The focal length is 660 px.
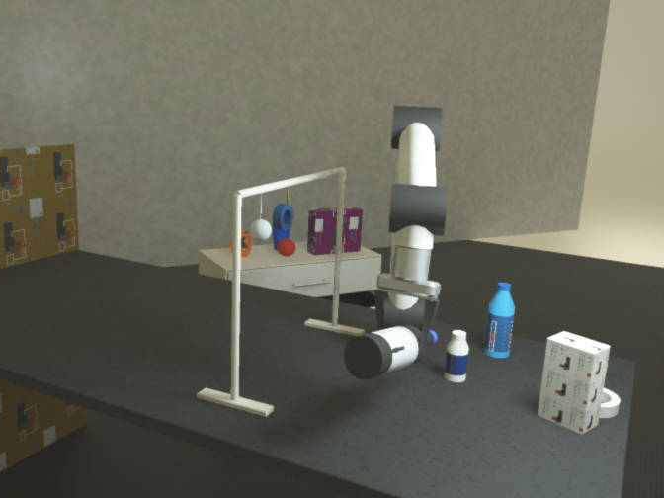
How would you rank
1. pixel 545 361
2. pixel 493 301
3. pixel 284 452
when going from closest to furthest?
1. pixel 284 452
2. pixel 545 361
3. pixel 493 301

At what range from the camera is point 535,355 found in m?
1.645

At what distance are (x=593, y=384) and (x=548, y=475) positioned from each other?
0.725 feet

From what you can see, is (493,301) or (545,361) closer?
(545,361)

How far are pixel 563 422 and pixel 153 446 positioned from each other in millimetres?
1667

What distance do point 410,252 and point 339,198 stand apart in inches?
18.78

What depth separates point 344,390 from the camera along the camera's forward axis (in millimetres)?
1400

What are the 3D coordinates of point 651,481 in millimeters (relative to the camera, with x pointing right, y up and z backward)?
(1155, -841, -2406)

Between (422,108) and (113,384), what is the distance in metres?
0.867

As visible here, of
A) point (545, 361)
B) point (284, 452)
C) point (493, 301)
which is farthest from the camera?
point (493, 301)

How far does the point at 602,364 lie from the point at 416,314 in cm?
42.7

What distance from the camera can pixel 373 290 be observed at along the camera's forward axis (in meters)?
2.687

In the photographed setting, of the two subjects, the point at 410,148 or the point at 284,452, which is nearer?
the point at 284,452

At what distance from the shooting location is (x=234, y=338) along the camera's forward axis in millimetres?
1273

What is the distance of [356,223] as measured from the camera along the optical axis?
261.7cm

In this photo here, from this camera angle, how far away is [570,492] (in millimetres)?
1081

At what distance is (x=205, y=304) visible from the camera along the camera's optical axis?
189.2cm

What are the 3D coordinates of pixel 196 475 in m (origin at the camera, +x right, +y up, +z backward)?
(-0.472, -0.788, -2.294)

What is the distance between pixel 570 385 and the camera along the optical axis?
1.272 m

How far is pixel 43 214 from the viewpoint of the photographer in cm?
226.3

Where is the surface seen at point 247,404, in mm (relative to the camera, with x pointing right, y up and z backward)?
(-165, -304, -1292)

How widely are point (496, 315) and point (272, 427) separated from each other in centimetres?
64.7

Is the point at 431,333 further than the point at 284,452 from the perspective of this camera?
Yes
